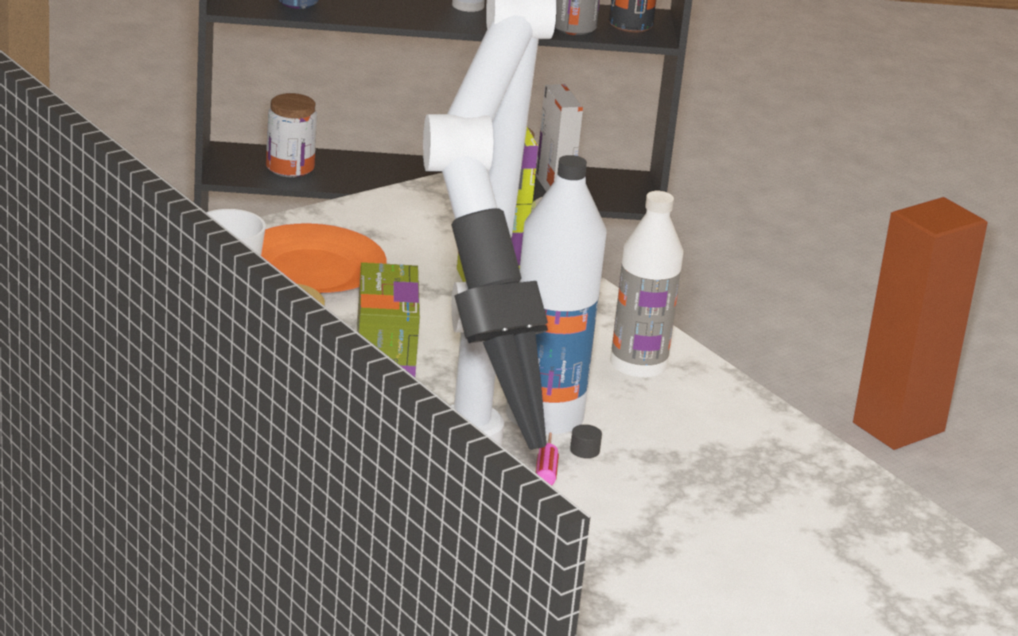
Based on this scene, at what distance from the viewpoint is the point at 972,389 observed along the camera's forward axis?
4283mm

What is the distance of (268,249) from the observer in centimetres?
295.5

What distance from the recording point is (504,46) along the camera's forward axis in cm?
227.8

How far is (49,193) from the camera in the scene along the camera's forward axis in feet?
7.72

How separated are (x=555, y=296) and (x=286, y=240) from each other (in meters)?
0.52

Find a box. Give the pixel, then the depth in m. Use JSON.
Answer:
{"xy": [390, 311], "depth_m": 2.698}

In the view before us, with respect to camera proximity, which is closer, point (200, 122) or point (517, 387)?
point (517, 387)

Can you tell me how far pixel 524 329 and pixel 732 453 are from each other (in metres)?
0.49

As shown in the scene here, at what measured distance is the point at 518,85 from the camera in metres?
2.35

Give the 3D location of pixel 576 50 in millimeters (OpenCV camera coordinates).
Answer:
(154, -606, 5482)

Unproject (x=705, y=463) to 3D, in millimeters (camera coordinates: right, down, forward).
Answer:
(214, 159, 2630)

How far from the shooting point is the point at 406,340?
270.6 centimetres

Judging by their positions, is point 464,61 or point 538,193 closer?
point 538,193

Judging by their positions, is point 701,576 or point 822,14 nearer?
point 701,576

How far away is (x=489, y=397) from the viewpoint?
101.58 inches

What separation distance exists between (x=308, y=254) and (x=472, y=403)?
47.4 centimetres

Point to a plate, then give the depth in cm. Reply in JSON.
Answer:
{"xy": [320, 254], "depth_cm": 296.7}

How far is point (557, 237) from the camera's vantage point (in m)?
2.54

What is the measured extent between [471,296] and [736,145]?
297.5 centimetres
